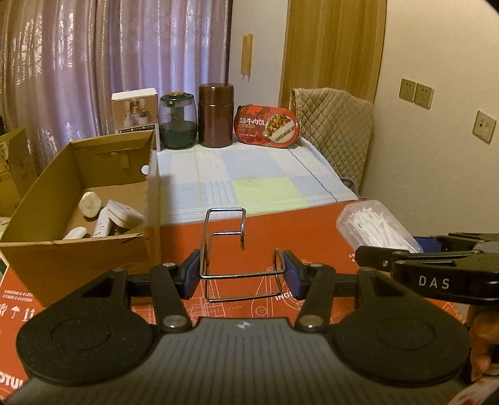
Operator: Printed on a clear overhead transparency and flipped over, which side of the white remote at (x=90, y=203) would the brown canister show up on, right or left?
Robot: left
Operator: Would the white remote slide through a gap that the brown canister only barely fits through?
Robot: yes
Operator: If a horizontal line swept up the image from its bottom edge, which would it touch first, the white remote or the brown canister?
Robot: the white remote
Operator: To tow the brown canister over to the white remote, which way should the robot drag it, right or left?
Robot: left
Operator: With focus locked on the brown canister, does the white remote sit in front of the focus or behind the focus?
Robot: in front of the focus
Operator: If y grows downward from the top of the photo, does the brown canister have a bigger y than the white remote?
Robot: no
